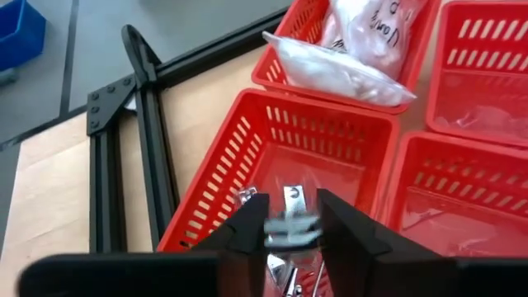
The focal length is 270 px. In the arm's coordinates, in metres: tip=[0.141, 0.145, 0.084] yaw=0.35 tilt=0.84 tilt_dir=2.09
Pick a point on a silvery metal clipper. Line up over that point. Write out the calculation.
Silvery metal clipper: at (289, 227)
Going straight down, the gripper lands at: (305, 238)
Error right in the image ≈ 0.000 m
Error up in the image ≈ -0.015 m (measured in the arm's xy plane; from this camera angle, the point appears above the landing spot)
Image right, in the arm's axes = (cos(yaw), sin(yaw)) = (cos(0.35), sin(0.35)) = (0.939, 0.343)
Image up, in the arm's axes = (-sin(yaw), cos(yaw)) = (-0.343, 0.939)
Move = error right × image right + error up × image up = 0.000 × (0.939, 0.343) + (-0.015) × (-0.343, 0.939) = (0.005, -0.014) m
New position = tip + move = (0.141, 0.145) + (0.005, -0.014) = (0.146, 0.131) m
Length of the move = √(0.005² + (-0.014)²) = 0.015 m
Already lined up (within 0.02 m)? 0.015 < 0.02, so yes
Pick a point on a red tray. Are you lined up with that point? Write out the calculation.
Red tray: at (330, 136)
Going straight down, the gripper lands at: (305, 238)
Error right in the image ≈ 0.024 m
Error up in the image ≈ 0.067 m
Image right, in the arm's axes = (cos(yaw), sin(yaw)) = (cos(0.35), sin(0.35)) = (0.939, 0.343)
Image up, in the arm's axes = (-sin(yaw), cos(yaw)) = (-0.343, 0.939)
Move = error right × image right + error up × image up = 0.024 × (0.939, 0.343) + 0.067 × (-0.343, 0.939) = (0.000, 0.071) m
New position = tip + move = (0.141, 0.145) + (0.000, 0.071) = (0.141, 0.216) m
Length of the move = √(0.000² + 0.071²) = 0.071 m
Lined up (within 0.02 m)? 0.071 ≥ 0.02, so no
